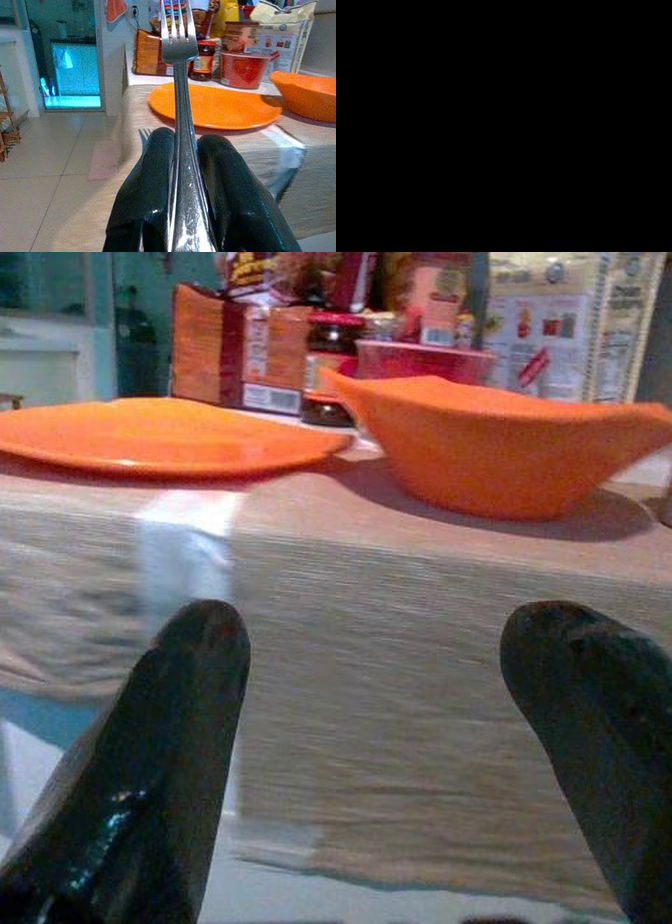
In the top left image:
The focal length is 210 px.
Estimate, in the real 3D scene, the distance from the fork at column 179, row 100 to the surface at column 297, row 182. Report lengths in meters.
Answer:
Approximately 0.273 meters.
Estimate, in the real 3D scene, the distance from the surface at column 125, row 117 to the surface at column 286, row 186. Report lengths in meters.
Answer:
Approximately 0.263 meters.
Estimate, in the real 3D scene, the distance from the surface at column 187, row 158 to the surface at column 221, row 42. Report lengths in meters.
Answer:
Approximately 0.607 meters.
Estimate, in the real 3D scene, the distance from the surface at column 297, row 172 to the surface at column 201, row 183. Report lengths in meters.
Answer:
Approximately 0.269 meters.
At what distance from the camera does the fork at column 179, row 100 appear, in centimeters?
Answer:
Its depth is about 11.3 centimeters.
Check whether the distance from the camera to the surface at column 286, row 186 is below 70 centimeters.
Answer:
yes
